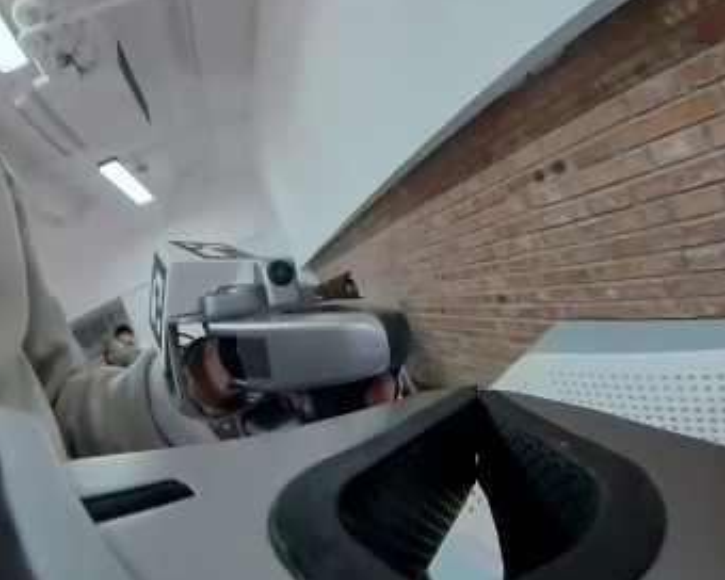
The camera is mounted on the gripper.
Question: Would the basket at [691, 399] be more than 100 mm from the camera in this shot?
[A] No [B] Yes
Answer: B

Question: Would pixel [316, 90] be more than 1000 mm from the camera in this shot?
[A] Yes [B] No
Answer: A

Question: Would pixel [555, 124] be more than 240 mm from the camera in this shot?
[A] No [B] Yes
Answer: B

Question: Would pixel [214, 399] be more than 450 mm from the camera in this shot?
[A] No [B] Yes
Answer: A

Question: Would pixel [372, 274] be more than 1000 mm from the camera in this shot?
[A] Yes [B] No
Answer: A

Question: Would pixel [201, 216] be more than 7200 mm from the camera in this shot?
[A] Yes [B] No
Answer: B

